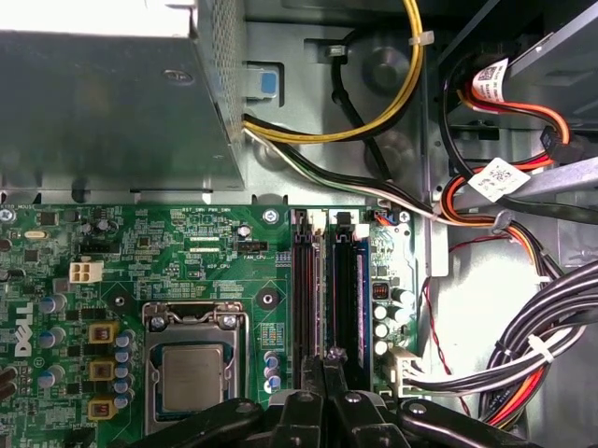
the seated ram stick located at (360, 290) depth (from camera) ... 18 centimetres
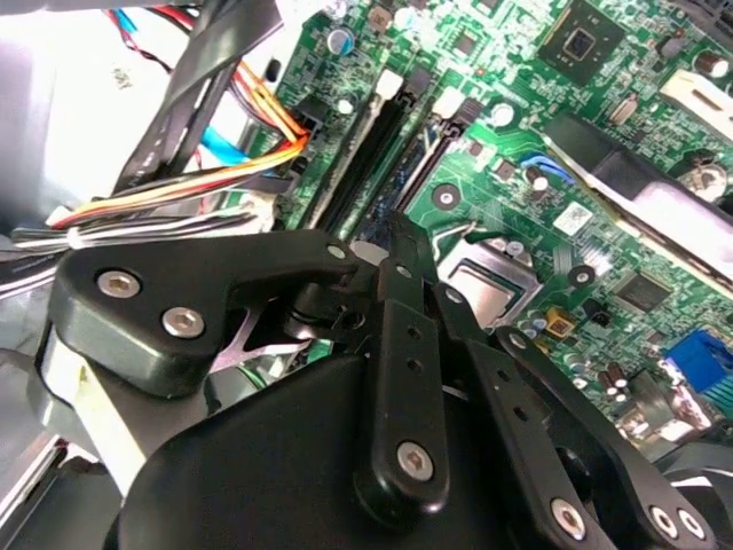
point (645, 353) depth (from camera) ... 23 centimetres
